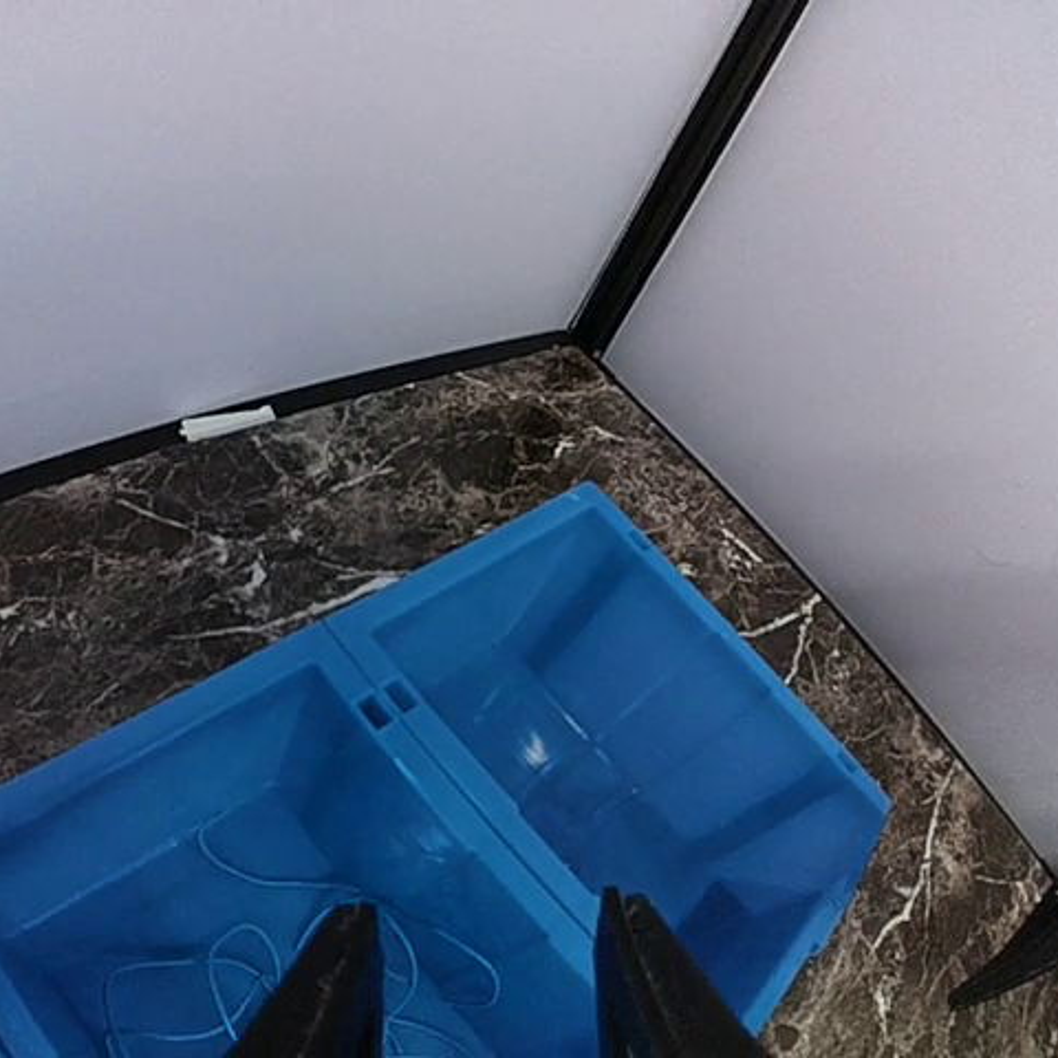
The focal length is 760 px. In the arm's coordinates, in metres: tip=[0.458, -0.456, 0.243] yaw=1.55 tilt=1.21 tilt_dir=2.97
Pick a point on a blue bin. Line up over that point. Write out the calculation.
Blue bin: pixel (576, 688)
Going straight down, the gripper lands at: (283, 1040)
Offset right in the image ≈ 0.126 m
Offset up in the image ≈ 0.181 m
Image right, in the arm's axes = (cos(yaw), sin(yaw)) = (cos(1.55), sin(1.55)) = (0.021, 1.000)
Image up, in the arm's axes = (-sin(yaw), cos(yaw)) = (-1.000, 0.021)
Move = offset right · image right + offset up · image up = 0.126 · (0.021, 1.000) + 0.181 · (-1.000, 0.021) = (-0.178, 0.130) m
New position = tip + move = (0.458, -0.456) + (-0.178, 0.130) = (0.280, -0.326) m
Length of the move = √((-0.178)² + 0.130²) = 0.220 m
Already lined up (within 0.02 m)? 0.220 ≥ 0.02, so no
